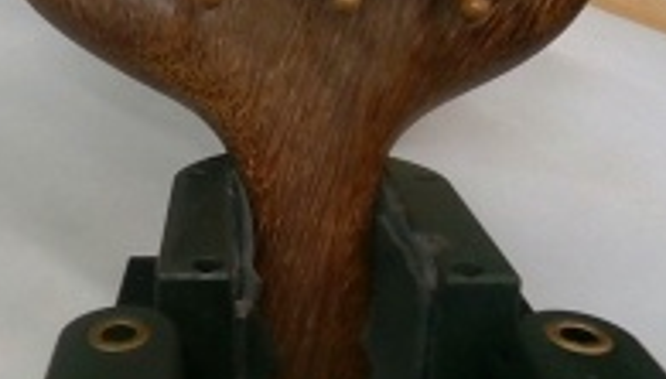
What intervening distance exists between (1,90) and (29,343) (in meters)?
0.122

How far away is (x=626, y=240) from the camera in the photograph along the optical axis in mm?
281

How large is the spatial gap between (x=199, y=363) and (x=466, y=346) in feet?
0.081

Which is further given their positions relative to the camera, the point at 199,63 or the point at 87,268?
the point at 87,268

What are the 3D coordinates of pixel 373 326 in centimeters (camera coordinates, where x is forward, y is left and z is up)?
(8.4, -0.4, -1.5)

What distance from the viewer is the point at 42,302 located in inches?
8.35

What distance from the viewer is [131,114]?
0.283 metres

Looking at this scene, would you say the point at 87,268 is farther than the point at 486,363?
Yes

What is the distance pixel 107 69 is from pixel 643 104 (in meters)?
0.238

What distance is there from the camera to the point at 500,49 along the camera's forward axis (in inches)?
3.46

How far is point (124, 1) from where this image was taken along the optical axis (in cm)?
7.8

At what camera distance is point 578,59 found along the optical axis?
373 millimetres

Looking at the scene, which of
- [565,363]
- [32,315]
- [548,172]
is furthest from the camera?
[548,172]

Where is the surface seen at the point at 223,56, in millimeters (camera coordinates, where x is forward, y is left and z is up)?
(79, 12, 14)

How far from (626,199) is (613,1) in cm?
21.8

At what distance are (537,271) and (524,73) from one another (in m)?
0.126

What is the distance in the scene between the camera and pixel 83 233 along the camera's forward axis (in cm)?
23.4

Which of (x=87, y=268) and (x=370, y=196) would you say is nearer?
(x=370, y=196)

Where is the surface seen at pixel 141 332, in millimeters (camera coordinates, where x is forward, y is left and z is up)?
(64, 17, -13)

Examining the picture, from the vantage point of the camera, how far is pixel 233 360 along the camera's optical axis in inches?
2.66

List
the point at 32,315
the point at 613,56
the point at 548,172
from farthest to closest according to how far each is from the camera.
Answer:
1. the point at 613,56
2. the point at 548,172
3. the point at 32,315

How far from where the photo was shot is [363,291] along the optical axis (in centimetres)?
8.5
